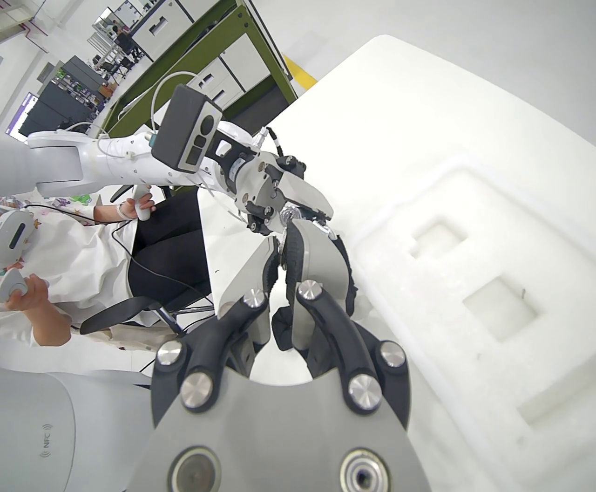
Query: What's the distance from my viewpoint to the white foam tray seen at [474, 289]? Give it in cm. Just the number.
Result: 22.5
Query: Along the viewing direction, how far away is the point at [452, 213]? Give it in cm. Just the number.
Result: 26.7
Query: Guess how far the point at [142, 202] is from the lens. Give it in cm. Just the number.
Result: 69.8
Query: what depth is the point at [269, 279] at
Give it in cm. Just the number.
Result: 10.7
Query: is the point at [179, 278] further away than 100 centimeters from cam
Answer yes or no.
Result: no
